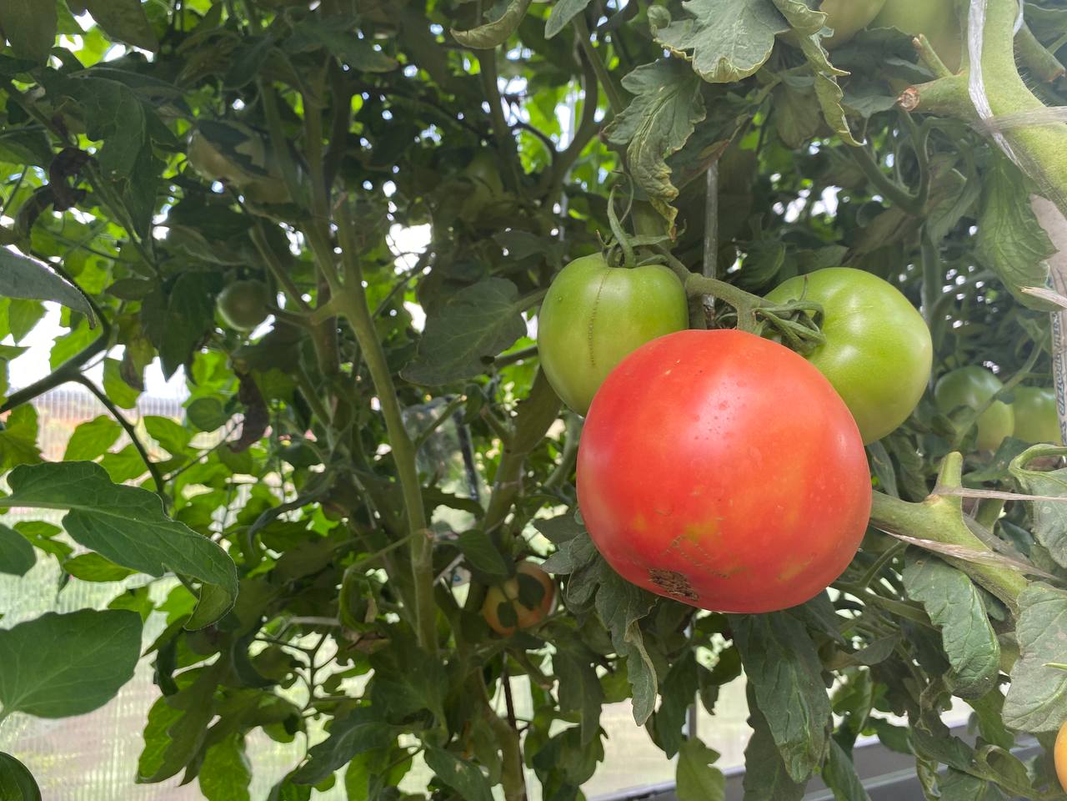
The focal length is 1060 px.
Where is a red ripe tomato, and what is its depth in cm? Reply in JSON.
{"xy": [723, 472], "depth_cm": 31.3}
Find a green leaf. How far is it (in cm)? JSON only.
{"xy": [785, 685], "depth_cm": 39.5}
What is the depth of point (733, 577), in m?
0.32
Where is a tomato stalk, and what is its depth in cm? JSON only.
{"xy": [391, 414], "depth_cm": 57.8}
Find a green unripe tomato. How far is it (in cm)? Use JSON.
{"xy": [865, 344], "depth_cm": 36.4}
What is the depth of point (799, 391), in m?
0.32
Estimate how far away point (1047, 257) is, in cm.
38.1
